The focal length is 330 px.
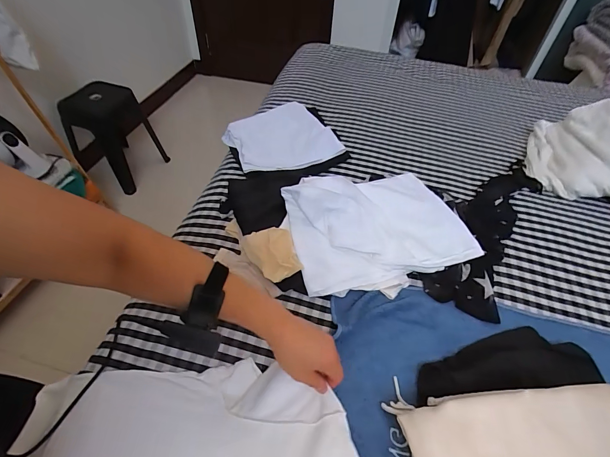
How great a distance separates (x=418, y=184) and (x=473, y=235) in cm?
16.8

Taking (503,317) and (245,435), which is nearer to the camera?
(245,435)

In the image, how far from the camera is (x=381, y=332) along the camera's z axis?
21.61 inches

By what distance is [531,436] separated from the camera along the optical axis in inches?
14.99

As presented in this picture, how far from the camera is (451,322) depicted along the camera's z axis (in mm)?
573

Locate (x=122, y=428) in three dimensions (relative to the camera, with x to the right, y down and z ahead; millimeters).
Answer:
(-238, 261, 428)

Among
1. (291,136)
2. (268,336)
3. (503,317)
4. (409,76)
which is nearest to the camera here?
(268,336)

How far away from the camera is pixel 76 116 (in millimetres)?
1477

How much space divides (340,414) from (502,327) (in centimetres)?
33.5

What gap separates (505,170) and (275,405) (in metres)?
0.830

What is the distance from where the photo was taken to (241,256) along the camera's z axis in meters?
0.625

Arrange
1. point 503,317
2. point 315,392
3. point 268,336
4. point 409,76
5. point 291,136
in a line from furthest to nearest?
point 409,76
point 291,136
point 503,317
point 315,392
point 268,336

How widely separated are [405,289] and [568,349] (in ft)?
0.875

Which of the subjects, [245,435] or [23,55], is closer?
[245,435]

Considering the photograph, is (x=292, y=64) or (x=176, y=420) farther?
(x=292, y=64)

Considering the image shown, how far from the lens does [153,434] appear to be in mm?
417

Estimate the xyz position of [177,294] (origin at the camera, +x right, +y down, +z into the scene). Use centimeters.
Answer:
(-14.5, 7.5, 37.3)

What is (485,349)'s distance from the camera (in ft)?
1.712

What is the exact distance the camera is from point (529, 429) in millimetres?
386

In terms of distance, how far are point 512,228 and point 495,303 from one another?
212 millimetres

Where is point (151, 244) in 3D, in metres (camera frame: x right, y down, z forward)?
(-0.170, 0.018, 0.364)

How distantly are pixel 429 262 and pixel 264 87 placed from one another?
217.7 cm

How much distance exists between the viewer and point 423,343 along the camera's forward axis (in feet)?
1.786
